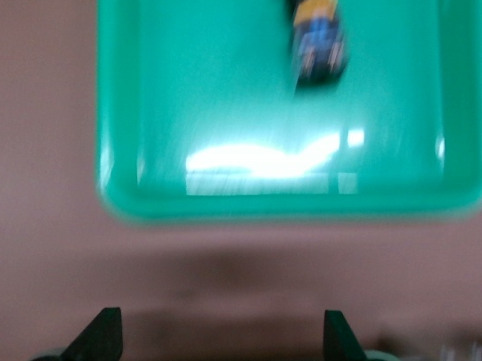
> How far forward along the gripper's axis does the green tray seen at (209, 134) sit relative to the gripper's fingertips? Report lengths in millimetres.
approx. 90 millimetres
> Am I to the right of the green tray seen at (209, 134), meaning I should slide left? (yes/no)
yes
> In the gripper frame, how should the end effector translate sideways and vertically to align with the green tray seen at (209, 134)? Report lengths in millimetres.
left: 16 millimetres, up: 91 millimetres
